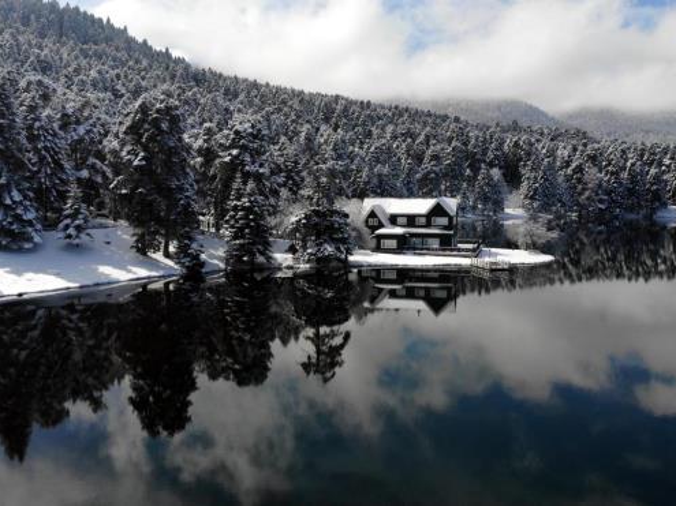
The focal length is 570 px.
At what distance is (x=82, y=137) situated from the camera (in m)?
61.6

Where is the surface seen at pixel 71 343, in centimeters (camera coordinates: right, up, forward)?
(-1485, -503, 3128)

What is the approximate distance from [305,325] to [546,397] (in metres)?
16.8

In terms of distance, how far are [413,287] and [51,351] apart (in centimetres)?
3187

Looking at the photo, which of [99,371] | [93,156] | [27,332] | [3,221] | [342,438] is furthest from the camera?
[93,156]

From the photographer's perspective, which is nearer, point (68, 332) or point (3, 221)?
point (68, 332)

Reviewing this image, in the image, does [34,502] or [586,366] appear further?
[586,366]

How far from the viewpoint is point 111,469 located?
1853 centimetres

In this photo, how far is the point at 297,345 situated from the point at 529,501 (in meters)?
18.0

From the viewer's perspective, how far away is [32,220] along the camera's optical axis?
4851 cm

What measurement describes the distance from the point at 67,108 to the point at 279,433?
5401 cm

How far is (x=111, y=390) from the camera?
25.4m

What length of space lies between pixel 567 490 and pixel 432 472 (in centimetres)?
410

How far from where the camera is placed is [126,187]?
52928 mm

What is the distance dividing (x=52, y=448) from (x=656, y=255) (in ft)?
243

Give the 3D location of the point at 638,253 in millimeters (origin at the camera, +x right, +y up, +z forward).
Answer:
(39323, -4, 76115)

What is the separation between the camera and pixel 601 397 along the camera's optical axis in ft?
84.0

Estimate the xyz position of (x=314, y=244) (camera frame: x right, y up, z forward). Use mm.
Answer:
(-2444, 853, 59451)

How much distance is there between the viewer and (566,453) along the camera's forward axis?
20.3 meters

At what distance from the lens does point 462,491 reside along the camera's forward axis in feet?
57.8

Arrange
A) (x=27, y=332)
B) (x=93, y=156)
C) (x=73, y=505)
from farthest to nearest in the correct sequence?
(x=93, y=156) > (x=27, y=332) > (x=73, y=505)

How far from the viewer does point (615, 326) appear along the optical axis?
37813 millimetres

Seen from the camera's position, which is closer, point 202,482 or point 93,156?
point 202,482
